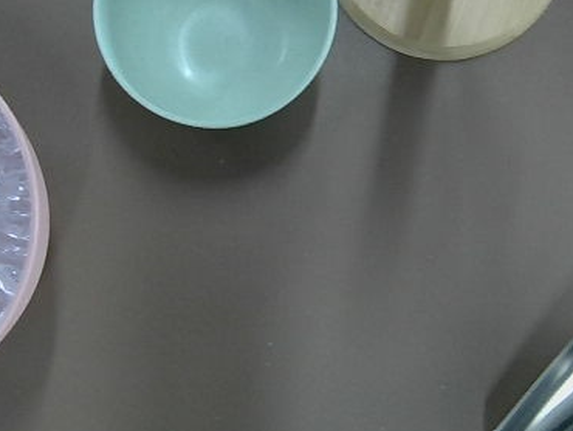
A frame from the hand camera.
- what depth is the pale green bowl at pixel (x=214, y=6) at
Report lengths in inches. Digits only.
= 17.5
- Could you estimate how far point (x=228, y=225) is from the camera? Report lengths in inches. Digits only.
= 17.3
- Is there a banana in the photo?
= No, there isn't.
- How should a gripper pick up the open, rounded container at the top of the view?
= Pinch it gently by the rim, with one finger inside and one outside, and keep it level as it lifts.
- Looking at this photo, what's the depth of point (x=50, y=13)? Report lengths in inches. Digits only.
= 17.9
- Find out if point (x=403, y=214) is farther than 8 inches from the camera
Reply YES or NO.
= YES
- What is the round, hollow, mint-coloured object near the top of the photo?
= It is a bowl.
